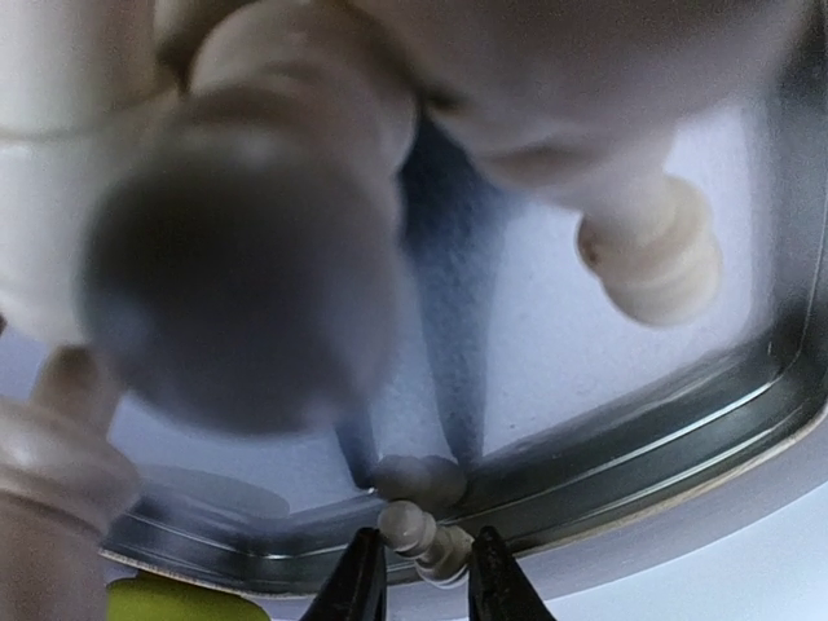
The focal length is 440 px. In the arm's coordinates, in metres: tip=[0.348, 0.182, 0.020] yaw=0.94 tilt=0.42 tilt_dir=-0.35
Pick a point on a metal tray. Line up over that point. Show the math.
Metal tray: at (593, 453)
Going straight down, the gripper lands at: (427, 542)
Error right in the picture: about 0.040 m
Error up in the picture: about 0.015 m
Picture right, in the arm's axes = (cos(yaw), sin(yaw)) = (cos(0.94), sin(0.94)) = (0.590, 0.808)
Picture up, in the arm's axes = (-sin(yaw), cos(yaw)) = (-0.808, 0.590)
Move = error right * picture right + error up * picture up = 0.040 * (0.590, 0.808) + 0.015 * (-0.808, 0.590) = (0.011, 0.041) m
Goal = tip + move = (0.348, 0.182) + (0.011, 0.041) = (0.359, 0.223) m
Distance to move = sqrt(0.011^2 + 0.041^2) = 0.042 m
Already lined up (within 0.02 m)? 0.042 >= 0.02, so no
